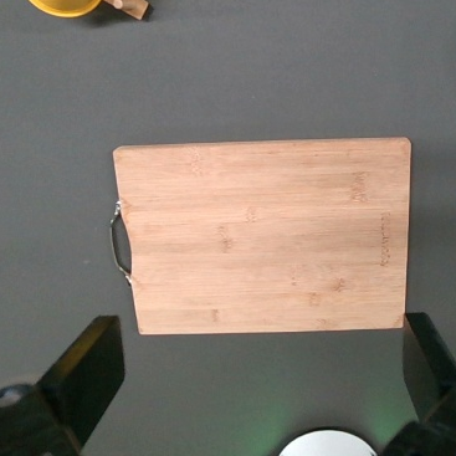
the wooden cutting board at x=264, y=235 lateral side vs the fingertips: left
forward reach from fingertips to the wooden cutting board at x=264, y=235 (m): 0.394
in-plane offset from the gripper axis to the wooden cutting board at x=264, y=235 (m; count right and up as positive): [-0.026, -0.057]
